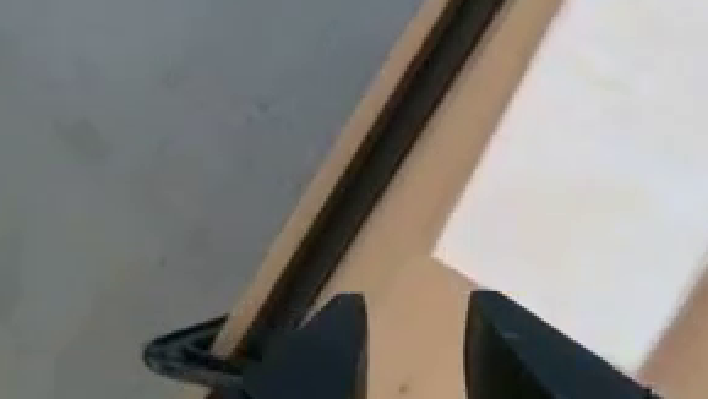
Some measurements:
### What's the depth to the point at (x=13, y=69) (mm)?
About 1542 millimeters

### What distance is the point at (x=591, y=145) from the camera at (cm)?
About 39.0 centimeters

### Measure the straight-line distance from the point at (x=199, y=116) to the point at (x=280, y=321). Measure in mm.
About 986 millimeters

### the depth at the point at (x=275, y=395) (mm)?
About 73 millimeters

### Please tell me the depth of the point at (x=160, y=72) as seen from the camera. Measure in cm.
About 142.3 centimeters

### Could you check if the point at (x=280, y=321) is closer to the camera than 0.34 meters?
Nope

